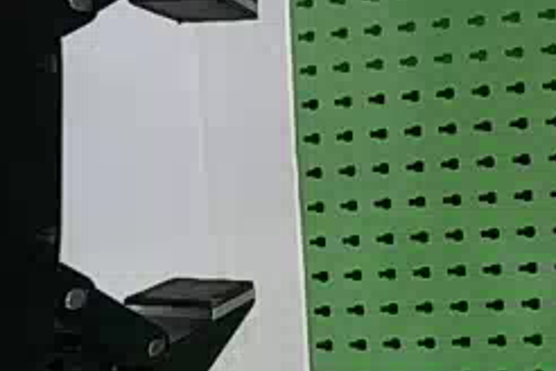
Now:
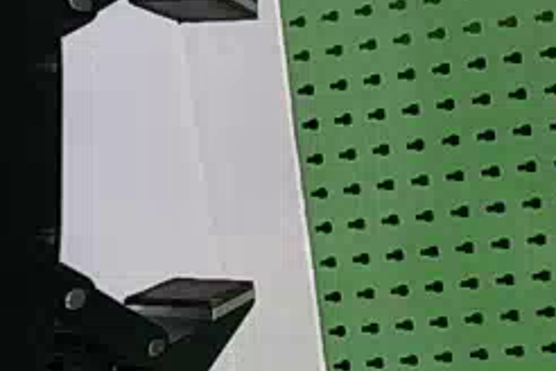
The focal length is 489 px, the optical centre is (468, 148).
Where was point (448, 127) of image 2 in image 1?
[448, 151]
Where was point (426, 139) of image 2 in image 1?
[425, 161]
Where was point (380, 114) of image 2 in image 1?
[382, 133]
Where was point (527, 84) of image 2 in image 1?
[529, 115]
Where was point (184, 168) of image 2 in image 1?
[188, 181]
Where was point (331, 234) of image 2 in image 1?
[324, 248]
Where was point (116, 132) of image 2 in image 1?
[126, 145]
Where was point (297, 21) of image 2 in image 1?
[306, 35]
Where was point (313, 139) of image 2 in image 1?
[313, 153]
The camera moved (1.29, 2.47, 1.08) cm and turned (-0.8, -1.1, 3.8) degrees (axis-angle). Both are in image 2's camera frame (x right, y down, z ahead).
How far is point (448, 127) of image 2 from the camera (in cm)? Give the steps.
Same point in image 1: (448, 151)
Lens distortion: small
Corrected for the turn = (448, 151) rotated by (0.8, 1.1, -3.8) degrees = (457, 145)
Shift in y = 145 - 127 = 18 px
Pixels from centre = 145 - 148 = -3 px
Depth = (focal length * move down - pixels from centre * move ahead) / shift = (489 * 2.47 - (-3) * 1.08) / 18 = (1207.83 - (-3.24)) / 18 = 1211.07 / 18 = 67.3 cm
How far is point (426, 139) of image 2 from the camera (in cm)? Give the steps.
Same point in image 1: (425, 161)
Lens distortion: small
Corrected for the turn = (425, 161) rotated by (0.8, 1.1, -3.8) degrees = (435, 157)
Shift in y = 157 - 139 = 18 px
Pixels from centre = 157 - 148 = 9 px
Depth = (focal length * move down - pixels from centre * move ahead) / shift = (489 * 2.47 - 9 * 1.08) / 18 = (1207.83 - 9.72) / 18 = 1198.11 / 18 = 66.6 cm
